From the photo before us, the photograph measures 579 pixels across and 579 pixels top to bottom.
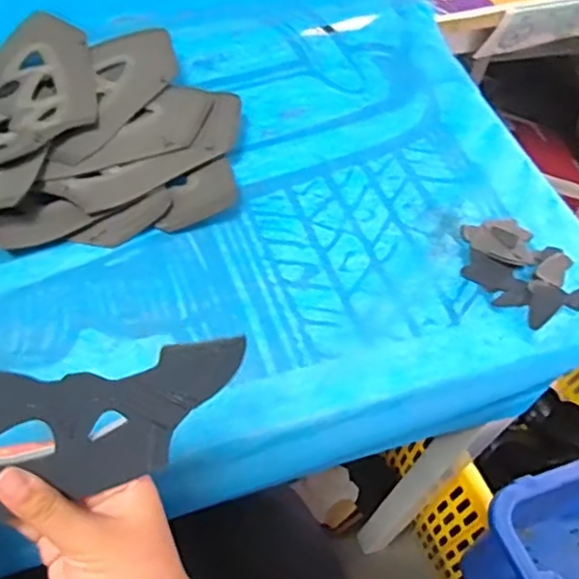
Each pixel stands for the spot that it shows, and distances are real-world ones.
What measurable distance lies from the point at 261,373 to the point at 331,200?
191mm

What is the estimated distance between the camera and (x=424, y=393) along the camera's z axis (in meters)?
0.468

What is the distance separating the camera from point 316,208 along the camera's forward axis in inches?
22.13

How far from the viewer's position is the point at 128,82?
23.10 inches

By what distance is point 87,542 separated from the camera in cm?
27.4

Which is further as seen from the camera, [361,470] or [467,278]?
[361,470]

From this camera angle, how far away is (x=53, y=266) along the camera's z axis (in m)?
0.488

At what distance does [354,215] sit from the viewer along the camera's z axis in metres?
0.561

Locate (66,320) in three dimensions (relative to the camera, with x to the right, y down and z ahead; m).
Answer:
(-0.169, 0.023, 0.459)

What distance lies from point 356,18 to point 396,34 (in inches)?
1.93

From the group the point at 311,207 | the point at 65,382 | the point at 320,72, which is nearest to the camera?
the point at 65,382

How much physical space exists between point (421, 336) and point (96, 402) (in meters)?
0.288

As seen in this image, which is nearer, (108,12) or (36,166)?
(36,166)

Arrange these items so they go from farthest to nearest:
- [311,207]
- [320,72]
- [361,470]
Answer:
[361,470]
[320,72]
[311,207]

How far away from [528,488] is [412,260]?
288 mm

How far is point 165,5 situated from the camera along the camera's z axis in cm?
78.4

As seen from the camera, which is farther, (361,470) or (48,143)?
(361,470)

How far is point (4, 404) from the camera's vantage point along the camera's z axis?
257 mm

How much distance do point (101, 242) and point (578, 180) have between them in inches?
44.23

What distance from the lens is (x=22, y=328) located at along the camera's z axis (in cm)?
44.7

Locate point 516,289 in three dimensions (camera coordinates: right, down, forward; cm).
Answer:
(17.8, 0.3, 52.2)

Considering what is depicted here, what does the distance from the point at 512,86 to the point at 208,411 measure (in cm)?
185.4

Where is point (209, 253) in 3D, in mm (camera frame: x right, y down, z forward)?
(-67, -28, 516)
